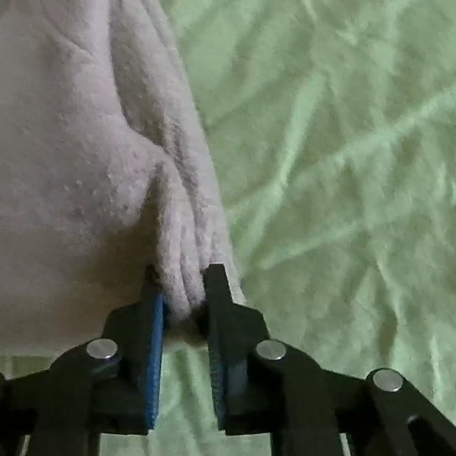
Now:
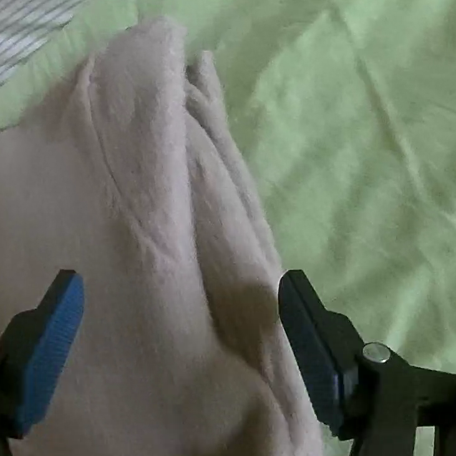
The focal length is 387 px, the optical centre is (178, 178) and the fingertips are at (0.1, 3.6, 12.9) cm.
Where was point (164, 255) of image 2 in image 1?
[82, 50]
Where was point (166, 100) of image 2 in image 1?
out of view
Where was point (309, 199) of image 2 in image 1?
[216, 33]
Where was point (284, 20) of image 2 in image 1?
out of view
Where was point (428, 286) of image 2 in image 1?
[322, 92]
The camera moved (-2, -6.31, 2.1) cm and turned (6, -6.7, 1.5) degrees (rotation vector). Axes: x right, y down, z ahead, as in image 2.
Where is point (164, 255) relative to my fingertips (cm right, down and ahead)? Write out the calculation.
Same point in image 1: (82, 50)
Lens distortion: noticeable, but triangulation still works here
With the camera's turn undone = (82, 50) rotated by (-6, 6.7, -1.5) degrees = (128, 98)
Shift in y = 98 - 255 = -157 px
Pixels from centre = 98 - 178 = -80 px
Depth = (focal length * move down - pixels from centre * move ahead) / shift = (387 * (-6.31) - (-80) * 2.1) / (-157) = (-2441.97 - (-168)) / (-157) = -2273.97 / (-157) = 14.5 cm
Right of the camera = (x - centre x) * depth / focal length = (164 - 178) * 14.5 / 387 = -0.5 cm
Down from the camera = (y - centre y) * depth / focal length = (255 - 178) * 14.5 / 387 = 2.9 cm
Offset = (right, down, depth) - fingertips = (-0.5, 2.9, 14.5) - (0.1, 3.6, 12.9) = (-0.6, -0.7, 1.6) cm
Between the fingers? no
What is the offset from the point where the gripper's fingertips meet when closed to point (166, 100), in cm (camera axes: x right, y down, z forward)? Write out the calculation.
Same point in image 1: out of view, so can't triangulate
Estimated depth ≈ 18.5 cm
Right of the camera = (x - centre x) * depth / focal length = (166 - 178) * 18.5 / 387 = -0.6 cm
Down from the camera = (y - centre y) * depth / focal length = (100 - 178) * 18.5 / 387 = -3.7 cm
Offset = (right, down, depth) - fingertips = (-0.6, -3.7, 18.5) - (0.1, 3.6, 12.9) = (-0.7, -7.3, 5.6) cm
Between the fingers? no
